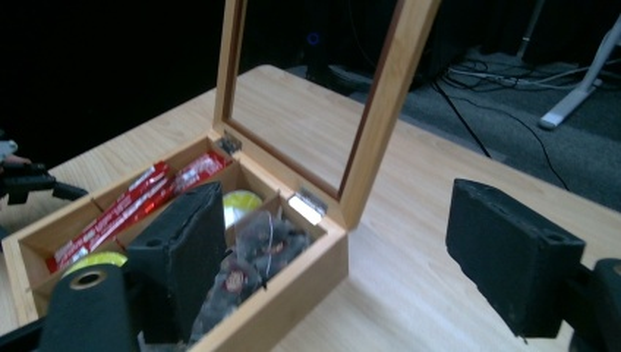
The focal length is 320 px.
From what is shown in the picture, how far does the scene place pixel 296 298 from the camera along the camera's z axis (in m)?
0.26

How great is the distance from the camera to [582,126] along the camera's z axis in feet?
4.57

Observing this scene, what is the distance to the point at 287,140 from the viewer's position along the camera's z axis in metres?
0.34

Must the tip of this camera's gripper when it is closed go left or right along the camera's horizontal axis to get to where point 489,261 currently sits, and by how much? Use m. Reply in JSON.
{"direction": "right", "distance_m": 0.036}

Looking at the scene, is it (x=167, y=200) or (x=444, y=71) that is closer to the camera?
(x=167, y=200)

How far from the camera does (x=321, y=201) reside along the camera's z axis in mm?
286

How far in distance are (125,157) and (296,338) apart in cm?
38.7

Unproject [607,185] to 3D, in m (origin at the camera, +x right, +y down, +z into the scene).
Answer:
(1.089, 0.035, 1.159)

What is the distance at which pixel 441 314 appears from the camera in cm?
28.4

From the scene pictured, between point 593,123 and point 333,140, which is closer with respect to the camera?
point 333,140

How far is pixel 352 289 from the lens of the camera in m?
0.31

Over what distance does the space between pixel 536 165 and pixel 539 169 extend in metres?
0.03

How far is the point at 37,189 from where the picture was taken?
1.286 feet

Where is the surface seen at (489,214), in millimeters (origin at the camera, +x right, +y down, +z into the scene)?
(44, 10, 78)

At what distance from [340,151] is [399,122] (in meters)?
0.23

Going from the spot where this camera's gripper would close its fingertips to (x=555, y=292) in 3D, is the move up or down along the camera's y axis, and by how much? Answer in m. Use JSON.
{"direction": "down", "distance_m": 0.018}

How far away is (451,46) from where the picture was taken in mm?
1690

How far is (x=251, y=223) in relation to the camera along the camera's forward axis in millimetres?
287

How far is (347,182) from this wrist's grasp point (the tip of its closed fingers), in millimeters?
152

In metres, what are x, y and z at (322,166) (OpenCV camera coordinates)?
(0.012, -0.009, 0.303)

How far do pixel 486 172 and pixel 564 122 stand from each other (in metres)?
1.40

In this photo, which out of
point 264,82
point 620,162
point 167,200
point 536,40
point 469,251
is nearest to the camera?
point 469,251

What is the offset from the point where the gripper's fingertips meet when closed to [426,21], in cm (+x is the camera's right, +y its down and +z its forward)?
(6.4, -10.3, 8.6)

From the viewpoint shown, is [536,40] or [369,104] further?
[536,40]

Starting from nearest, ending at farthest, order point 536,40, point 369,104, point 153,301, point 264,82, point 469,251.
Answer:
point 153,301, point 469,251, point 369,104, point 264,82, point 536,40

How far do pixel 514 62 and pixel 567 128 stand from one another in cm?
62.3

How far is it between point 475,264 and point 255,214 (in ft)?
0.75
